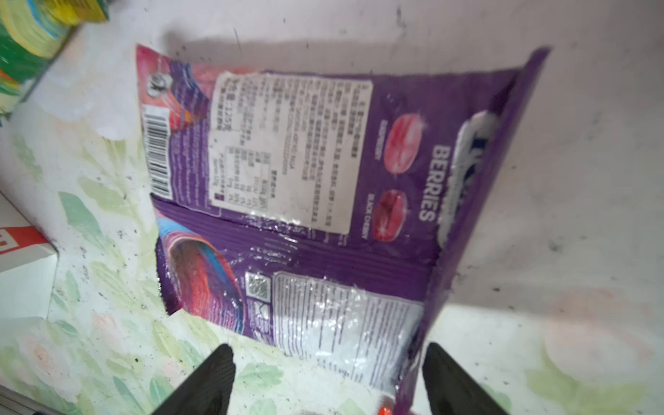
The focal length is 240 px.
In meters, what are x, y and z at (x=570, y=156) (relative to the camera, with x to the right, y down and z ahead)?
(0.081, -0.016, 0.085)

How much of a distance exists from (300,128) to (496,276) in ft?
0.316

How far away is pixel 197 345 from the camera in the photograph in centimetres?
17.7

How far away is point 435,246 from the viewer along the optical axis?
0.251 feet

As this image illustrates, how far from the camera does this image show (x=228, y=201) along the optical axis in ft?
0.296

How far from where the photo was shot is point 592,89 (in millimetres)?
79

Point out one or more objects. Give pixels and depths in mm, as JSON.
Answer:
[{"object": "crinkly purple plastic berry-sweet packet", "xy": [307, 200], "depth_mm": 83}]

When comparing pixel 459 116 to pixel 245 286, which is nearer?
pixel 459 116

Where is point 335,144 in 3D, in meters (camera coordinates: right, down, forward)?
(0.001, -0.019, 0.079)

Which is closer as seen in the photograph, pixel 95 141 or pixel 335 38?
pixel 335 38

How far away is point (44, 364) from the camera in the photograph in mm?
286

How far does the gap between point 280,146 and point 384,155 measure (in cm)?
3.5

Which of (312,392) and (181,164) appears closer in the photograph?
(181,164)

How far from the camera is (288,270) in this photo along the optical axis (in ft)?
0.289

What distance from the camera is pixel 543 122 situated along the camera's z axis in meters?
0.084

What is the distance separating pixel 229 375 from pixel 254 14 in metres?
0.133

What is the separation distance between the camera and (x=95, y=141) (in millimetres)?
152
